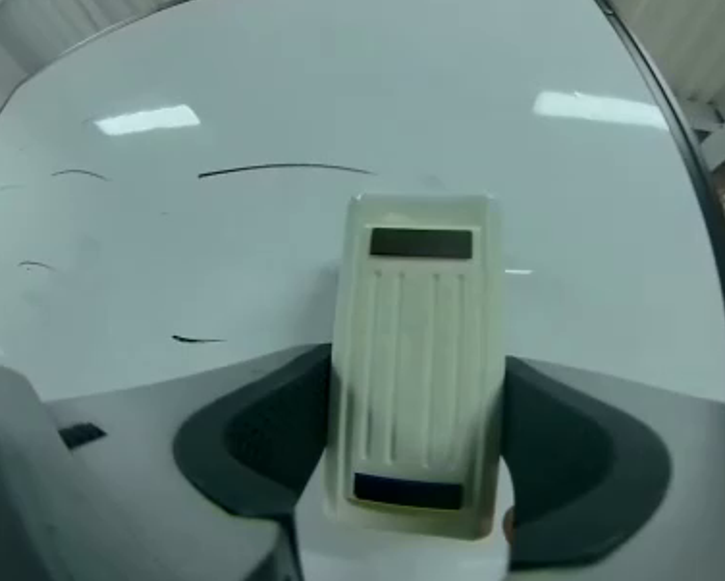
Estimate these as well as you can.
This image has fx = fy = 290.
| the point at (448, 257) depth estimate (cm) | 9.0 |
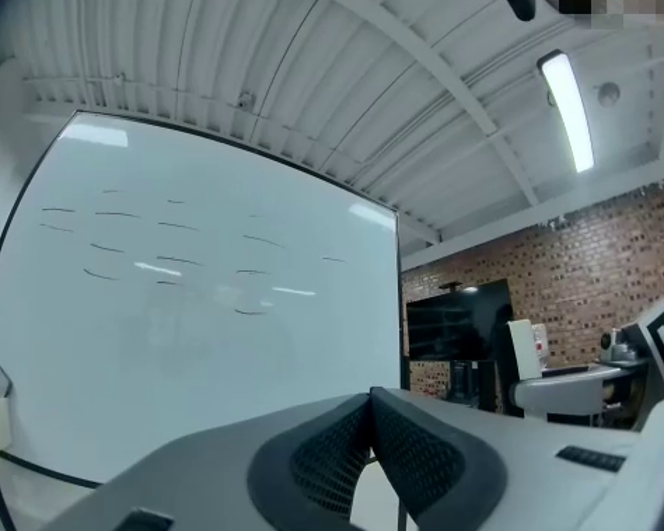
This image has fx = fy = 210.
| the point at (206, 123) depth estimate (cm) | 153.1 |
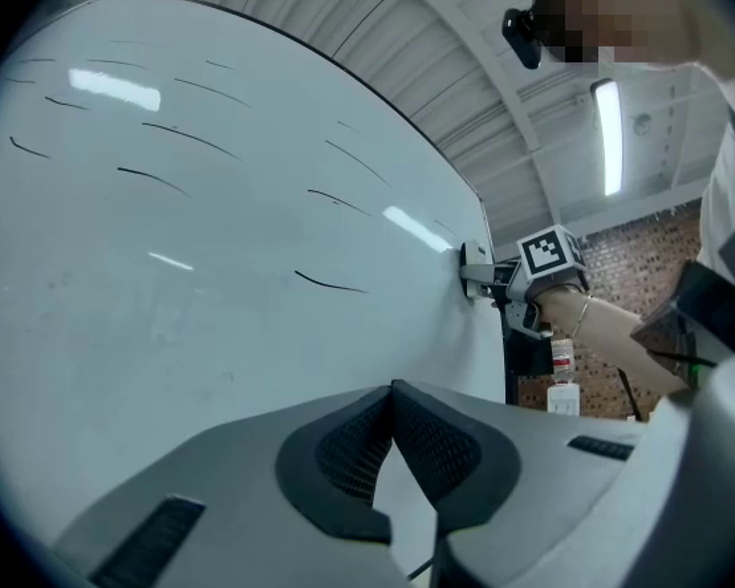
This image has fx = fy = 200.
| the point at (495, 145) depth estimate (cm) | 121.2 |
